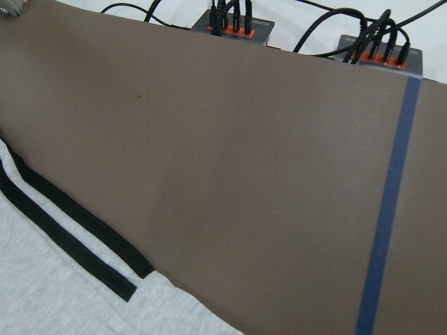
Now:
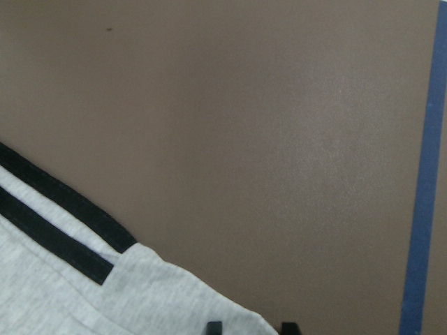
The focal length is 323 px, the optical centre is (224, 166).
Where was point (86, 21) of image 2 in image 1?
[122, 89]
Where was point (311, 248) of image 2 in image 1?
[286, 282]
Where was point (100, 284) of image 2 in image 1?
[127, 301]
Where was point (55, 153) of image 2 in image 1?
[96, 197]
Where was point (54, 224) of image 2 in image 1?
[94, 253]
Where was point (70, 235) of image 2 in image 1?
[106, 262]
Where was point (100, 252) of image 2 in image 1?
[127, 277]
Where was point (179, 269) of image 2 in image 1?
[185, 293]
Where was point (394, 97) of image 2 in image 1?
[362, 160]
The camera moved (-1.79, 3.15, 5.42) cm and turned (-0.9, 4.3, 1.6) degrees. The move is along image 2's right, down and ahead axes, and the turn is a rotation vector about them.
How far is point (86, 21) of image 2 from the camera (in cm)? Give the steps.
Same point in image 1: (122, 89)
Lens distortion: small
With the camera's turn undone = (122, 89) rotated by (0.9, -4.3, -1.6) degrees = (92, 85)
Parallax in y = 85 − 21 = 64 px
Pixels from centre = 85 − 166 = -81 px
Depth = (focal length × move down − pixels from centre × move ahead) / parallax = (323 × 3.15 − (-81) × 5.42) / 64 = (1017.45 − (-439.02)) / 64 = 1456.47 / 64 = 22.8 cm
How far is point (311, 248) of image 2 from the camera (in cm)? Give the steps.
Same point in image 1: (286, 282)
Lens distortion: small
With the camera's turn undone = (286, 282) rotated by (0.9, -4.3, -1.6) degrees = (264, 274)
Parallax in x = 264 − 311 = -47 px
Pixels from centre = 264 − 224 = 40 px
Depth = (focal length × move right − pixels from centre × move ahead) / parallax = (323 × (-1.79) − 40 × 5.42) / (-47) = (-578.17 − 216.8) / (-47) = -794.97 / (-47) = 16.9 cm
